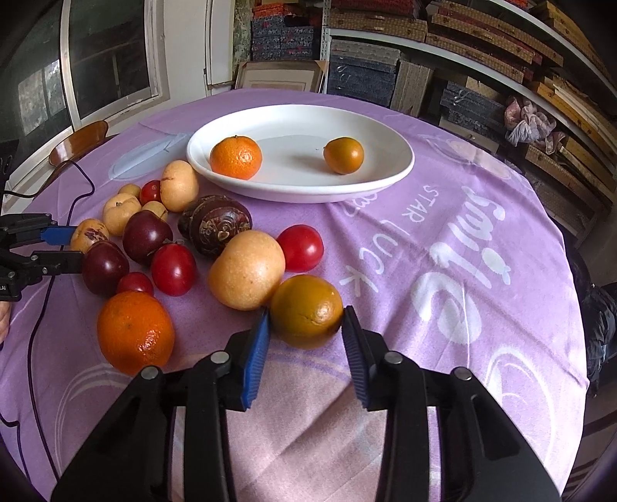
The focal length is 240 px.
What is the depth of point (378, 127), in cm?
28.9
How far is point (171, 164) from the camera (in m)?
0.18
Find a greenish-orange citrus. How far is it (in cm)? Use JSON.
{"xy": [306, 311], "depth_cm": 10.6}
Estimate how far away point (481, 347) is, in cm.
12.1
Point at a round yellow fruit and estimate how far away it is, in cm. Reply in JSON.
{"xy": [246, 271], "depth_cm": 11.3}
